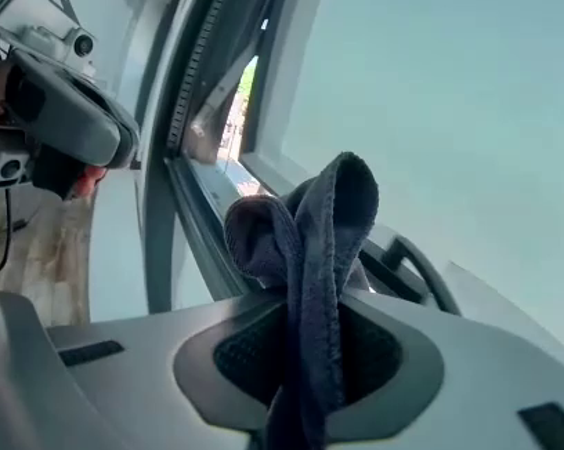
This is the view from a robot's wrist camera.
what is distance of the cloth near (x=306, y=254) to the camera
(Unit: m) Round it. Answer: 0.09 m or so.
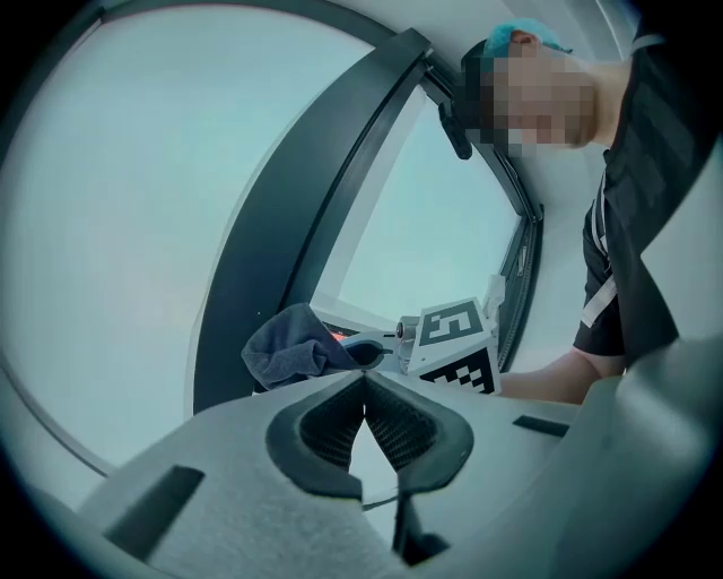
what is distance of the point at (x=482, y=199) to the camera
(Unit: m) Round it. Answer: 0.54 m or so.
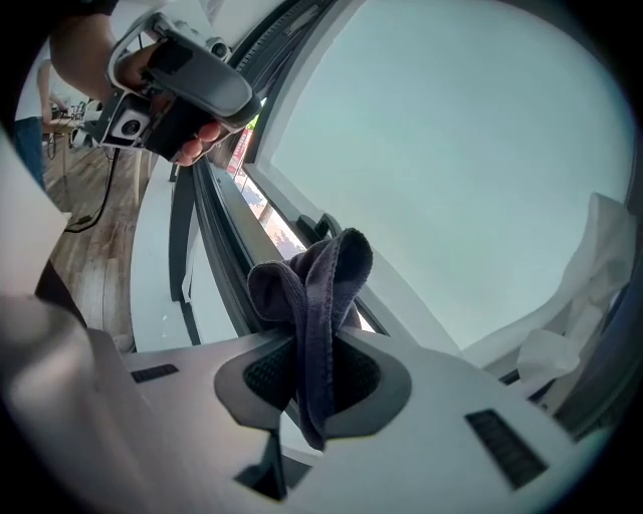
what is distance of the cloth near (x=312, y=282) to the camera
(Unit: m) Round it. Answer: 0.10 m or so.
